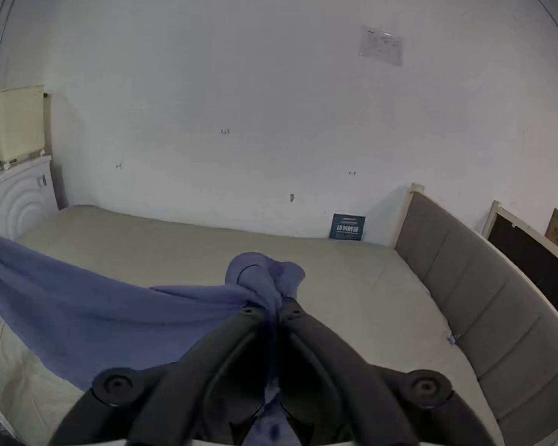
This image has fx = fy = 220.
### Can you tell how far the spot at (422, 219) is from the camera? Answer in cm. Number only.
82.5

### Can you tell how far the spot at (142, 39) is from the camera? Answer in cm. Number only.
65.0

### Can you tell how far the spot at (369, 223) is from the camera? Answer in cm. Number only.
108.8

